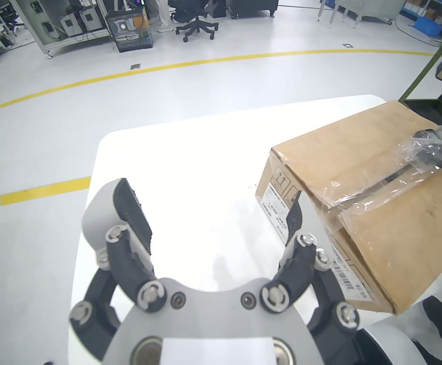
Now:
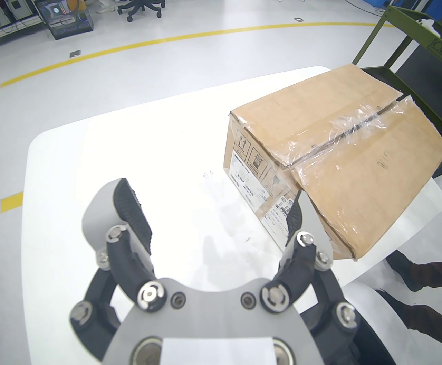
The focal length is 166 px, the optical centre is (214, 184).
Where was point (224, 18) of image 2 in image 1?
[273, 42]
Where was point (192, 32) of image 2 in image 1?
[241, 54]
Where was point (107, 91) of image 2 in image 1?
[159, 103]
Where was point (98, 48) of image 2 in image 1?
[155, 64]
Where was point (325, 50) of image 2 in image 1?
[374, 77]
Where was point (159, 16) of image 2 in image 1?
[211, 38]
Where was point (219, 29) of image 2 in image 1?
[267, 52]
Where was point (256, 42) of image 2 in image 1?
[302, 66]
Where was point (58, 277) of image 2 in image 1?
hidden
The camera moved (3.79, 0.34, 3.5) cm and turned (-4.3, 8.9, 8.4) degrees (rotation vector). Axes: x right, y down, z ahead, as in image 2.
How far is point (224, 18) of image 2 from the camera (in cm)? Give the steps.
Same point in image 1: (273, 42)
Lens distortion: too large to triangulate
Depth by eye ≈ 205.5 cm
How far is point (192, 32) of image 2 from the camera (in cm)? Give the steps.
Same point in image 1: (241, 54)
Lens distortion: too large to triangulate
Depth by eye ≈ 184.3 cm
